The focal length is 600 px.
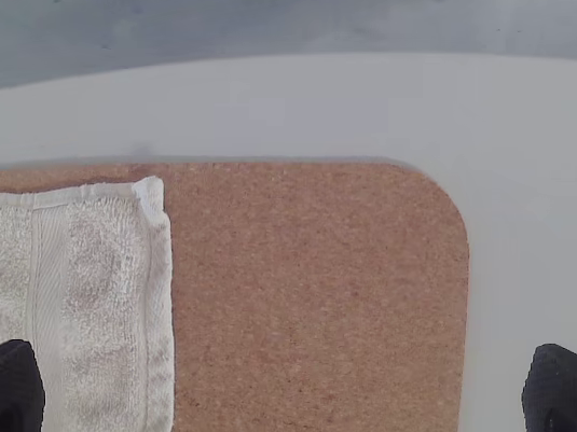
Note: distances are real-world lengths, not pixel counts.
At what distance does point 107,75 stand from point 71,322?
0.14m

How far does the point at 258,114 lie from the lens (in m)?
0.29

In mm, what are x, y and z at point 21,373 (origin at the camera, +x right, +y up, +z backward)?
(-46, -27, -89)

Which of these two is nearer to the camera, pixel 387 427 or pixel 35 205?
pixel 387 427

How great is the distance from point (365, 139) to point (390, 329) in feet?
0.29

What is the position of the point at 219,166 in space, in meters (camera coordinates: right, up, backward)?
(-0.033, 0.024, -0.284)

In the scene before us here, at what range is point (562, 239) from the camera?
0.25 metres

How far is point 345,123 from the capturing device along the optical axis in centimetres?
28.0

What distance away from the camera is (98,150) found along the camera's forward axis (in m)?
0.30

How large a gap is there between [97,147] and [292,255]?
124mm

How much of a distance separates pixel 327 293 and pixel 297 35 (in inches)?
5.21

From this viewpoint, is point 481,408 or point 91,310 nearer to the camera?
point 481,408

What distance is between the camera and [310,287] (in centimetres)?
26.4

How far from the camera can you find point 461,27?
11.09 inches

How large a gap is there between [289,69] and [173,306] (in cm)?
13.0

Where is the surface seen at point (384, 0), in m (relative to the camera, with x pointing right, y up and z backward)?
(0.050, 0.114, -0.292)

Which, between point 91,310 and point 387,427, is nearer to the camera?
point 387,427

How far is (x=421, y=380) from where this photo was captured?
0.25 metres

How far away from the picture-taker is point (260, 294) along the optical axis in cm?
26.8

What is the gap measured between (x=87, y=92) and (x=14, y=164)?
2.44 inches

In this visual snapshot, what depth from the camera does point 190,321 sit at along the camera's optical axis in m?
0.27
